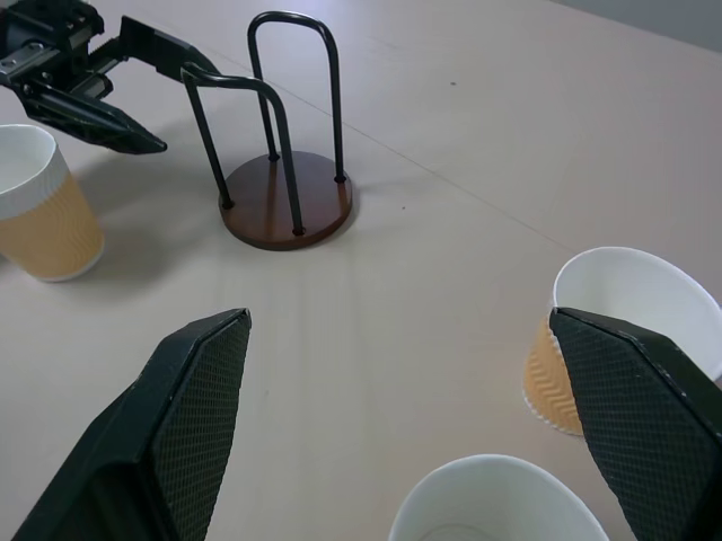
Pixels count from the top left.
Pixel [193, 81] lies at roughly 260mm from the camera.
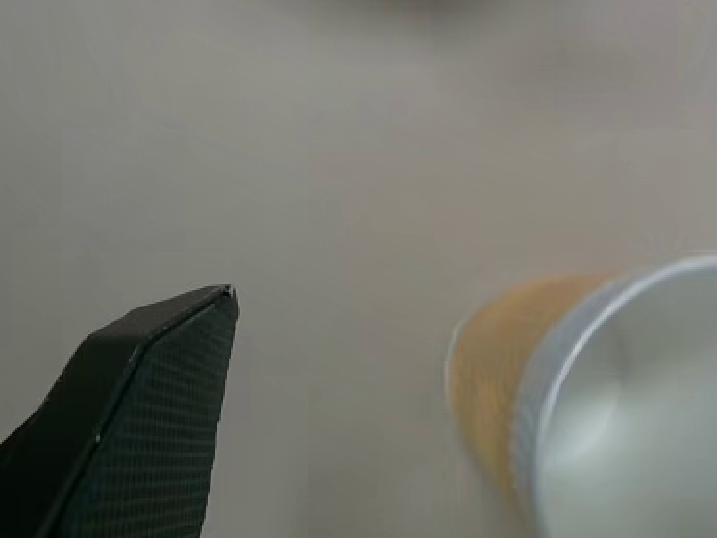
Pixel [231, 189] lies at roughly 200mm from the camera.
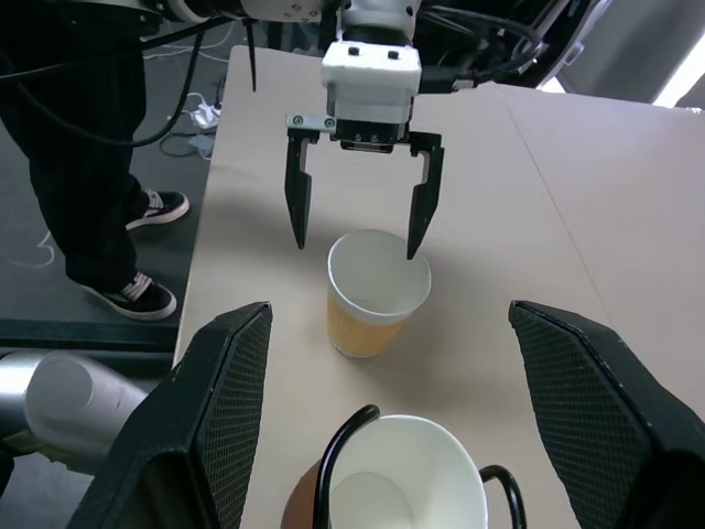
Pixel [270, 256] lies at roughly 392mm from the camera.
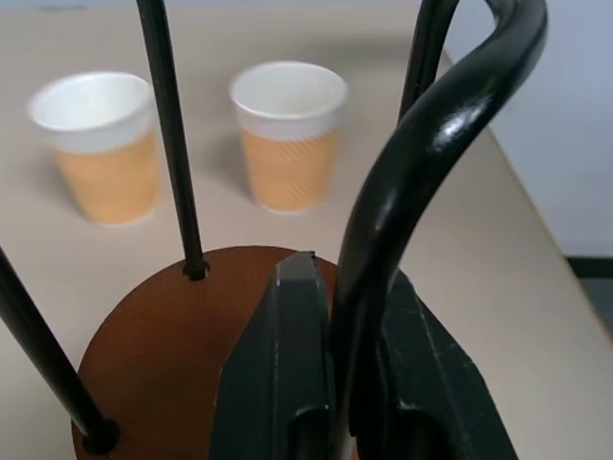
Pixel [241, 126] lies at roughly 310mm from the camera.
